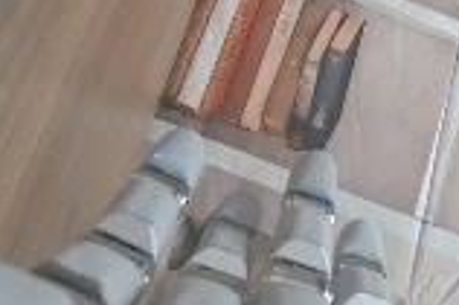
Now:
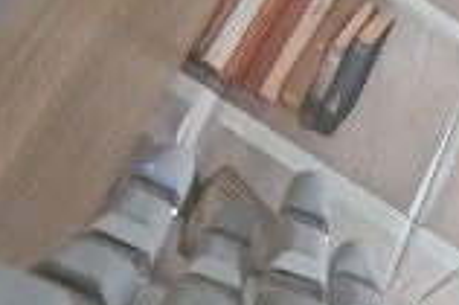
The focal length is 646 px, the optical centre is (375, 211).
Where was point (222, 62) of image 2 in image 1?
[197, 100]
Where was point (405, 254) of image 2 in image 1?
[419, 256]
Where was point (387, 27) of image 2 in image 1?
[359, 30]
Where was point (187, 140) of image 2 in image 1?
hidden
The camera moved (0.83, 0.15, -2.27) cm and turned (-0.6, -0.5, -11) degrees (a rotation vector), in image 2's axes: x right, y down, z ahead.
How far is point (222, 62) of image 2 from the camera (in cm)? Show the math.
Match in image 1: (197, 100)
Lens distortion: small, but non-square pixels can throw off triangulation
Estimated depth ≈ 55.1 cm
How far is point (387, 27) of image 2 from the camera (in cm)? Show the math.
Match in image 1: (359, 30)
Lens distortion: small, but non-square pixels can throw off triangulation
Estimated depth ≈ 58.3 cm
